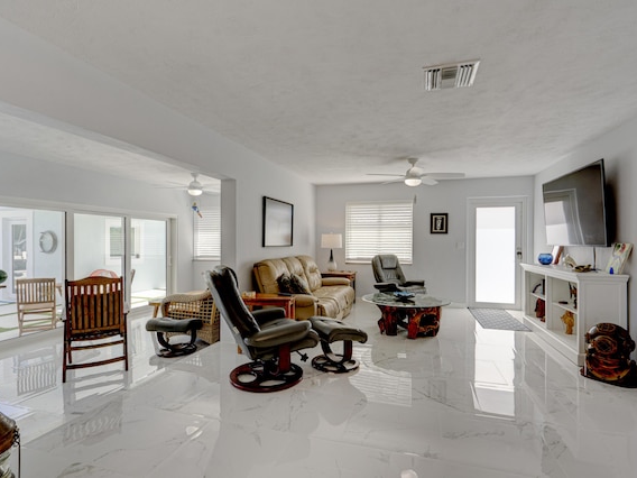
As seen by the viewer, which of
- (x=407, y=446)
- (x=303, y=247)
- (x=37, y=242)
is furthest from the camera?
(x=303, y=247)

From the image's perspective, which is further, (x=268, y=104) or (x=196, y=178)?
(x=196, y=178)

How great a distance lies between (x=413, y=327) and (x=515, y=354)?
1154 mm

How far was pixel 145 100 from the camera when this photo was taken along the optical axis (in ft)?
9.11

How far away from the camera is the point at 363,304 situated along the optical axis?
21.9 ft

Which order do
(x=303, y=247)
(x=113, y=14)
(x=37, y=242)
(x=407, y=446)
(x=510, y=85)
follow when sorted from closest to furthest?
(x=113, y=14) → (x=407, y=446) → (x=510, y=85) → (x=37, y=242) → (x=303, y=247)

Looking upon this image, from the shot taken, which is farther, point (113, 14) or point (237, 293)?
point (237, 293)

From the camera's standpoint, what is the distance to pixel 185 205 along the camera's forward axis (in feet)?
24.4

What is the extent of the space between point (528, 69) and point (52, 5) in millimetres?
2860

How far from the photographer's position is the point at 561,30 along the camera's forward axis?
1915 millimetres

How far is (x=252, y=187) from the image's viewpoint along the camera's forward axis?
4654 mm

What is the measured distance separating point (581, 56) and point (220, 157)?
327 cm

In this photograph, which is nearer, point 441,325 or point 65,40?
point 65,40

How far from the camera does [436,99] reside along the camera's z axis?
9.41ft

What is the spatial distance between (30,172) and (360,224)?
5488 millimetres

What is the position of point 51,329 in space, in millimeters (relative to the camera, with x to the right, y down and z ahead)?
(-3823, 1290, 4827)

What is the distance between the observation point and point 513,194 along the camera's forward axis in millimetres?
6238

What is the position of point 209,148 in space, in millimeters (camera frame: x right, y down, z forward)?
(-1173, -970, 3635)

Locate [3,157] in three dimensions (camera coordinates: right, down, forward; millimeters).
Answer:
(-3986, -1031, 4275)

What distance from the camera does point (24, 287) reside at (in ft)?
15.3

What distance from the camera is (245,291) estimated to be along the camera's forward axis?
4.45 meters

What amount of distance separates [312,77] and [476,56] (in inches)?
43.2

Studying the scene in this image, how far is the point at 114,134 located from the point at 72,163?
314 centimetres
